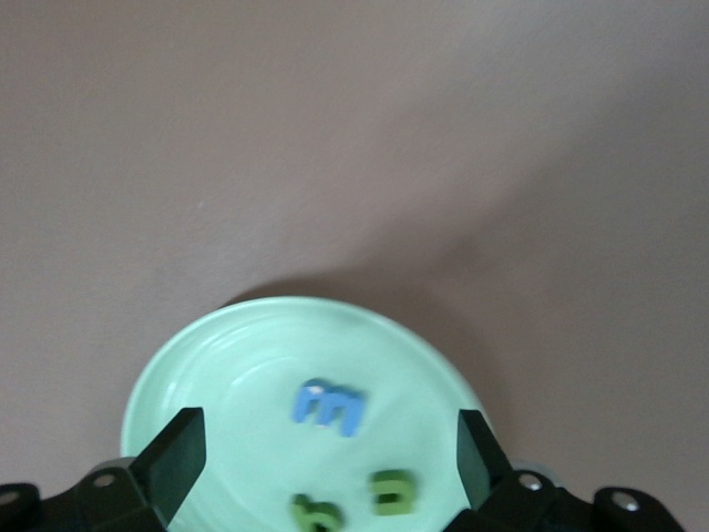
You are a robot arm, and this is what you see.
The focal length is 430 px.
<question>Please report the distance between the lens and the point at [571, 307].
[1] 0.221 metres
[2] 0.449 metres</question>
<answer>[1] 0.221 metres</answer>
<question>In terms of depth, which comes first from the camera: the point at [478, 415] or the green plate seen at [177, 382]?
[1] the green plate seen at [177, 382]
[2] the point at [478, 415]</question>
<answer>[2] the point at [478, 415]</answer>
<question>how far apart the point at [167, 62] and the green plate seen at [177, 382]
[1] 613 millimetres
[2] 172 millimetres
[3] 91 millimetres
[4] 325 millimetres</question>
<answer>[2] 172 millimetres</answer>
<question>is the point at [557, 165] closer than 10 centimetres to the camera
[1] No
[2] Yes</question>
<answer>[1] No</answer>
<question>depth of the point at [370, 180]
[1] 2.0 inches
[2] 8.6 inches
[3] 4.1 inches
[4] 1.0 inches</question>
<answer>[2] 8.6 inches</answer>
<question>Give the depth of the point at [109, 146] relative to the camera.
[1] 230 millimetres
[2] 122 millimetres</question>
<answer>[1] 230 millimetres</answer>
